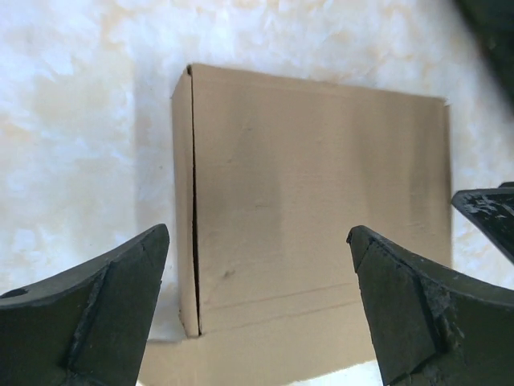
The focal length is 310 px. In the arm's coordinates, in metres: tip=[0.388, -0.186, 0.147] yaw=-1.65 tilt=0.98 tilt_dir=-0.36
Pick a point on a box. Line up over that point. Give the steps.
Box: pixel (287, 162)
Spot straight below the gripper: (224, 227)
Gap right in the picture ~ 0.048 m
Gap up in the picture ~ 0.047 m
Picture right, in the arm's axes = (cos(yaw), sin(yaw)) = (cos(-1.65), sin(-1.65)) = (-0.079, -0.997)
Picture up, in the arm's axes = (-sin(yaw), cos(yaw)) = (0.997, -0.079)
Move = gap right * picture right + gap up * picture up = 0.048 * (-0.079, -0.997) + 0.047 * (0.997, -0.079) = (0.043, -0.052) m
Target = tip + move = (0.388, -0.186) + (0.043, -0.052) = (0.431, -0.238) m
Length of the move = sqrt(0.043**2 + (-0.052)**2) = 0.067 m
Lined up to begin with (within 0.02 m)? 0.067 >= 0.02, so no
